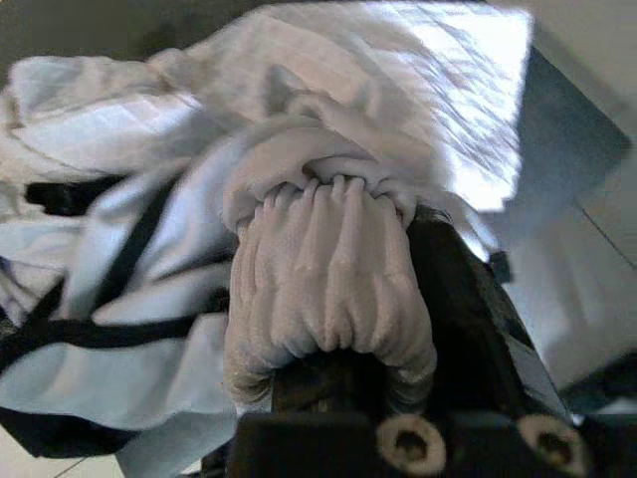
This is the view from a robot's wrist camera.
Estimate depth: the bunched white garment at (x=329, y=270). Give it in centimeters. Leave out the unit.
5.8

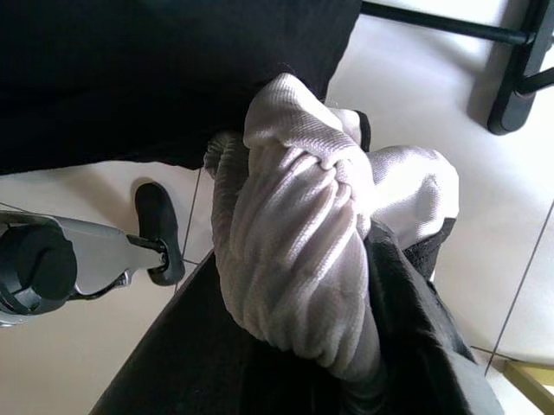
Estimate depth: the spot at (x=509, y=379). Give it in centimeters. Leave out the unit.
61.1

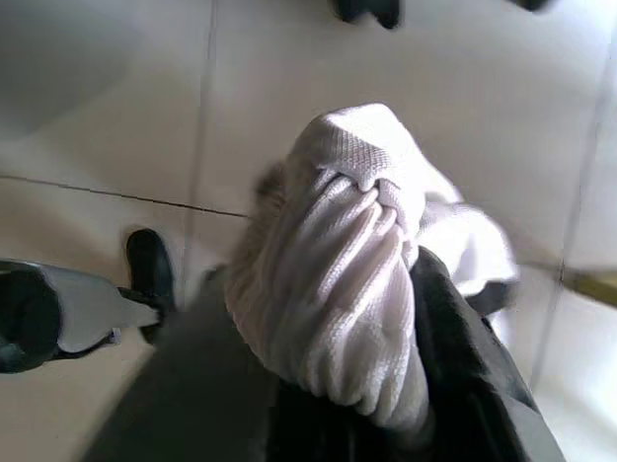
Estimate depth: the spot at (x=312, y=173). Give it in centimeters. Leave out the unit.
6.8

